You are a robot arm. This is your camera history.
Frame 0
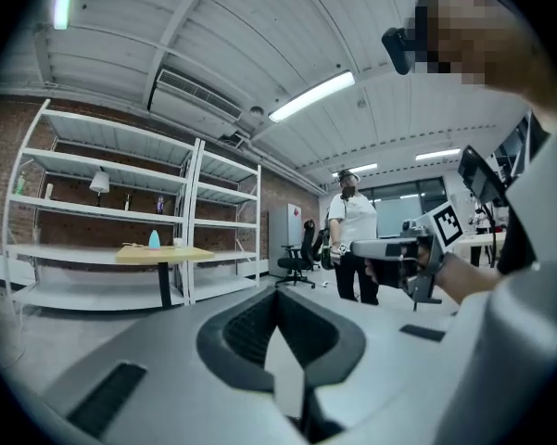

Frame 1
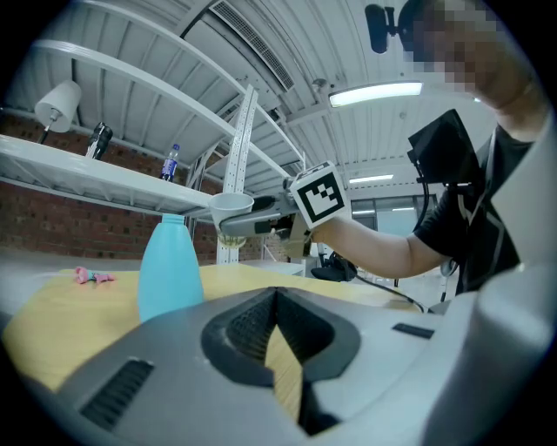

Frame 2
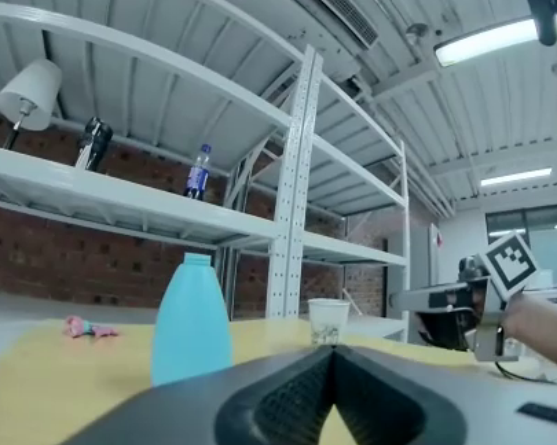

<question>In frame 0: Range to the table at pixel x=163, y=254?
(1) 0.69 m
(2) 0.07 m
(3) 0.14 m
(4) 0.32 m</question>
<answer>(1)</answer>
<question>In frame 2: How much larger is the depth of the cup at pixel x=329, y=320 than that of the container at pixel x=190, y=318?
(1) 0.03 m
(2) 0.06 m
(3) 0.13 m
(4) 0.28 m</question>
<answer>(3)</answer>
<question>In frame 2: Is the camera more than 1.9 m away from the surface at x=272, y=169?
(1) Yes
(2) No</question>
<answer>(2)</answer>
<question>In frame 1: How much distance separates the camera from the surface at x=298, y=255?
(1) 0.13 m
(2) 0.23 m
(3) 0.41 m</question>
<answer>(2)</answer>
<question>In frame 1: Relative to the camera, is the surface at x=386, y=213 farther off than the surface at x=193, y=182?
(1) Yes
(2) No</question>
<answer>(1)</answer>
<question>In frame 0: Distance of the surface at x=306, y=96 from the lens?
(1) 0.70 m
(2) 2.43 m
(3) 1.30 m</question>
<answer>(3)</answer>
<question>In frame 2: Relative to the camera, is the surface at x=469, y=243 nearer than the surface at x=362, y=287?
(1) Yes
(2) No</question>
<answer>(2)</answer>
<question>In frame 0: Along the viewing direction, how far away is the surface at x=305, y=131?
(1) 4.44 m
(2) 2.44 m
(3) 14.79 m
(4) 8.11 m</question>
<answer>(2)</answer>
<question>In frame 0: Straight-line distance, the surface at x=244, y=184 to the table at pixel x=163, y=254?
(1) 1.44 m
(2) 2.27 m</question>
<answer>(2)</answer>
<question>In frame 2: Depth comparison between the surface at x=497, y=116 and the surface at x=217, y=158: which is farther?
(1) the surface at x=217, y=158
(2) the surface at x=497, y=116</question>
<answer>(2)</answer>
